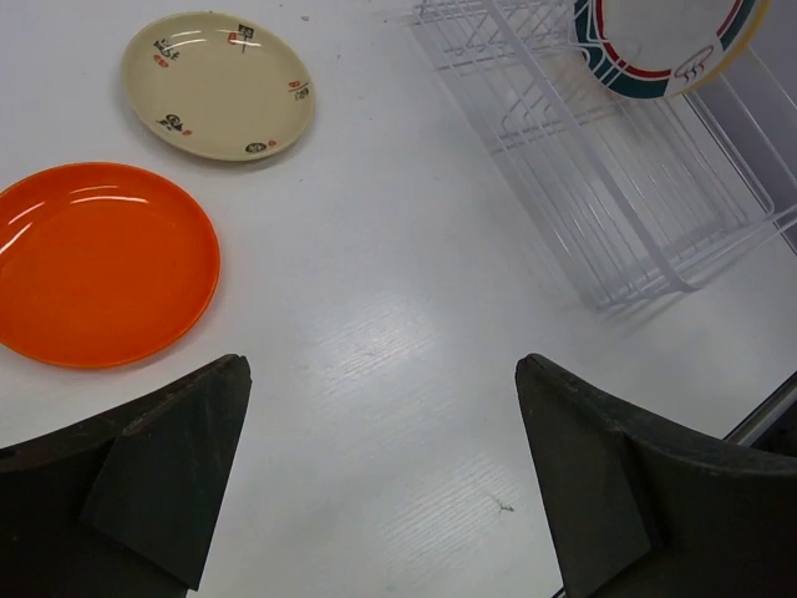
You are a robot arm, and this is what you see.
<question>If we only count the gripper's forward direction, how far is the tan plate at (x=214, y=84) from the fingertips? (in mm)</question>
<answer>324</answer>
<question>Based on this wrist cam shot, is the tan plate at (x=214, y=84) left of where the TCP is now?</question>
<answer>Yes.</answer>
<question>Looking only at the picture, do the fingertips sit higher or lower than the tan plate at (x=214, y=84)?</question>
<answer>Lower.</answer>
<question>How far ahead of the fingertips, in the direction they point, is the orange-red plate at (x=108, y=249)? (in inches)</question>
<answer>6.4</answer>
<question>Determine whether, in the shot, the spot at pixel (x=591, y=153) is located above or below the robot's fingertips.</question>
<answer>Above.</answer>
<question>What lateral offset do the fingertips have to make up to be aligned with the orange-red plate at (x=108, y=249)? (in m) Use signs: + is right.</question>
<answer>-0.198</answer>
